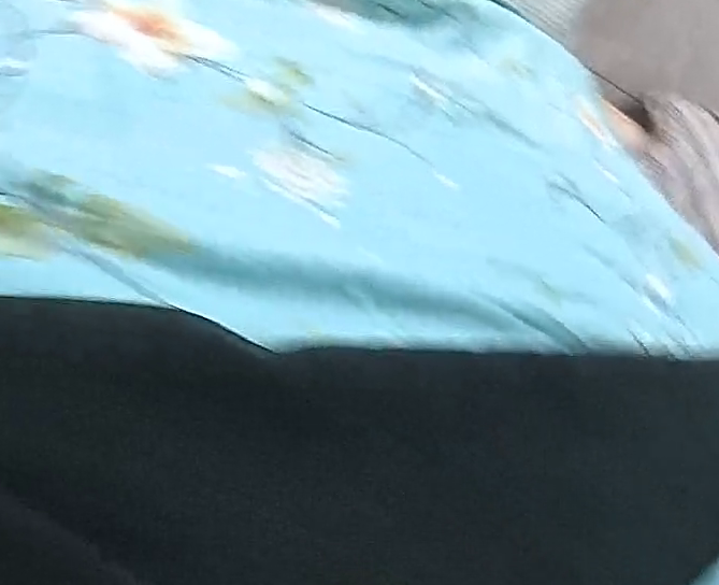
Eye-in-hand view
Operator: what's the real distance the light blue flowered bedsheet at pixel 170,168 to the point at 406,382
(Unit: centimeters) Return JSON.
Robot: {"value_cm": 14.9}
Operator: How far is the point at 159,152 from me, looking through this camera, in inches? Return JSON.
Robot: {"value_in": 12.0}
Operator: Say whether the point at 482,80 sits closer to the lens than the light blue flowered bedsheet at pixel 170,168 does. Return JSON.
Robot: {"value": false}
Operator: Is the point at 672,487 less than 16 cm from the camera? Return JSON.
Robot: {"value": false}
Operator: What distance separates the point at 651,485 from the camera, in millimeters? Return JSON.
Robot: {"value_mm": 293}
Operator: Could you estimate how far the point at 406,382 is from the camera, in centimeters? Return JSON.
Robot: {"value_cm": 24.0}
